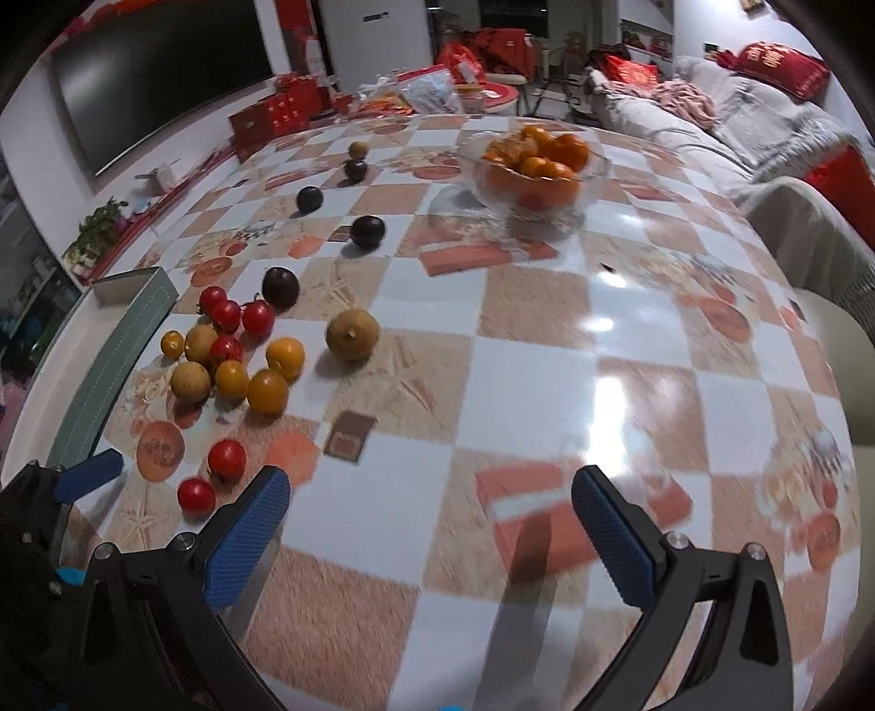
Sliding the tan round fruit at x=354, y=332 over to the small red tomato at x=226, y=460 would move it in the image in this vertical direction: down.
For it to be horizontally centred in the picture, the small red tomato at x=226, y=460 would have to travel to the right.
